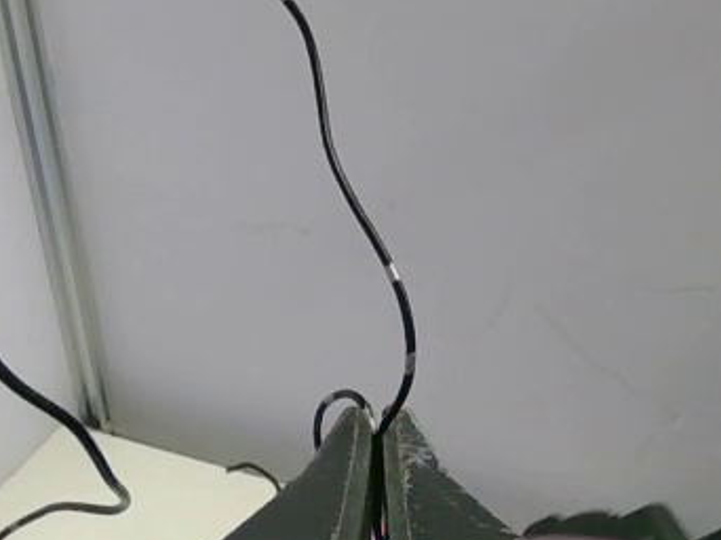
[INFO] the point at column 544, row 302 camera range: 75 cm
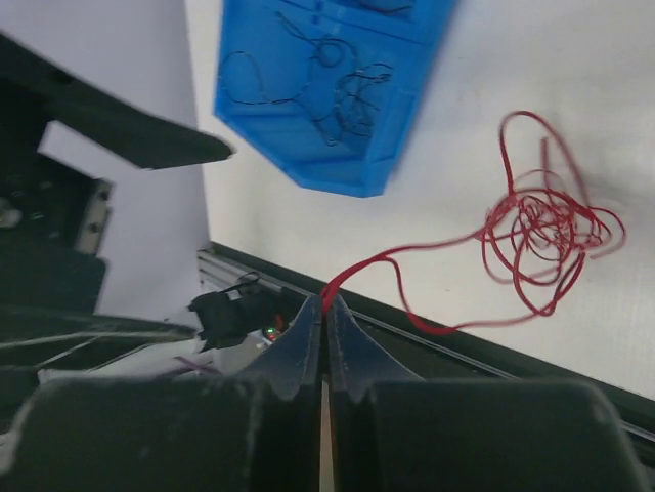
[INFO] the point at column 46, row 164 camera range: 20 cm
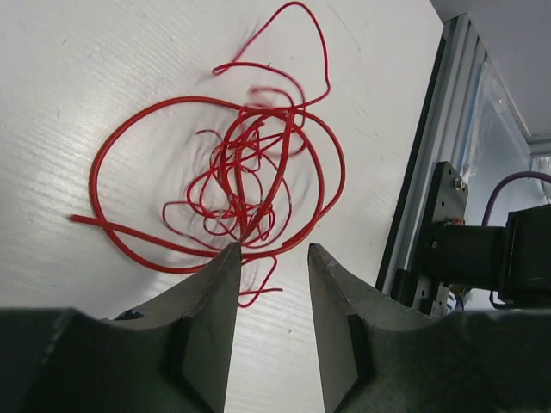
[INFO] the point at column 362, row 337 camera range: 6 cm
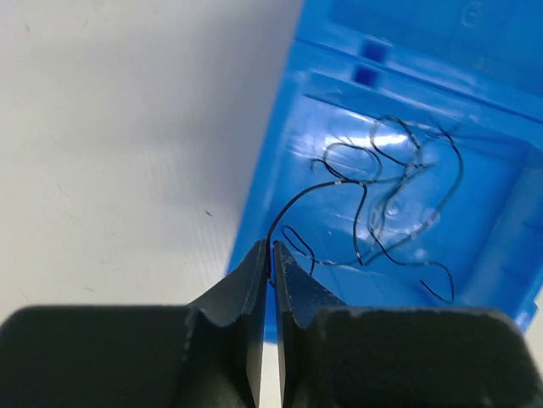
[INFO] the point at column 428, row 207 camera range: 28 cm
